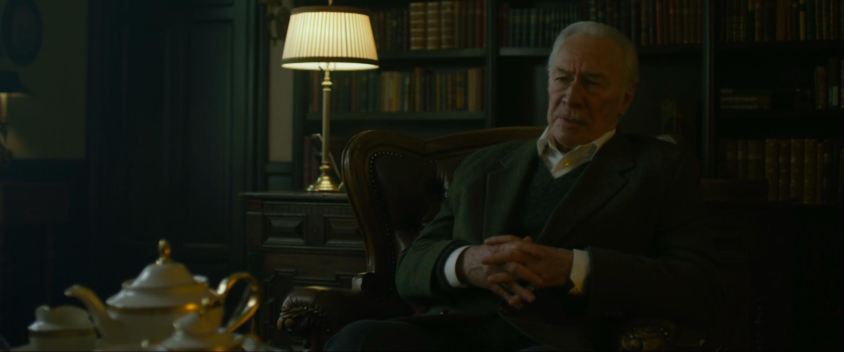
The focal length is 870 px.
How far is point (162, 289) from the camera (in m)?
1.18
